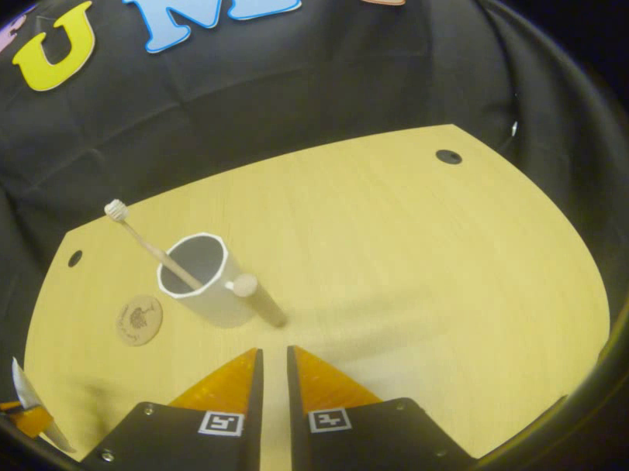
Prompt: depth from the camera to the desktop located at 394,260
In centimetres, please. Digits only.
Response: 30.4

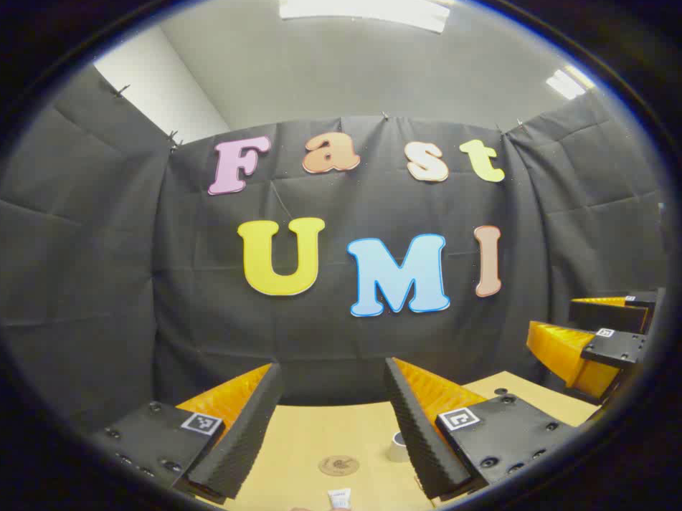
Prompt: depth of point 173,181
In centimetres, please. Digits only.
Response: 79.3

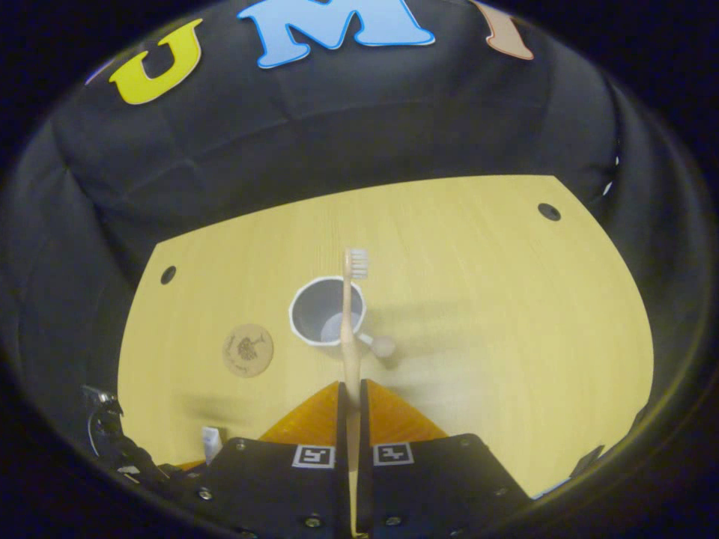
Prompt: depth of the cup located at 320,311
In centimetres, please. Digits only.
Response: 29.2

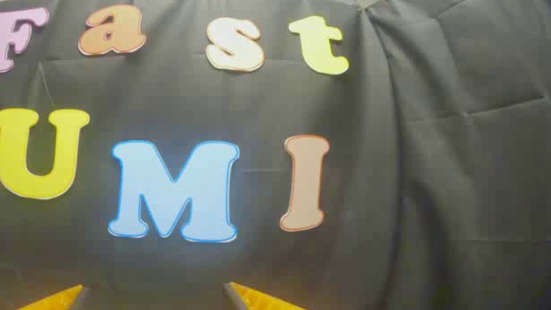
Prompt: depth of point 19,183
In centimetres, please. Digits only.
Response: 57.0

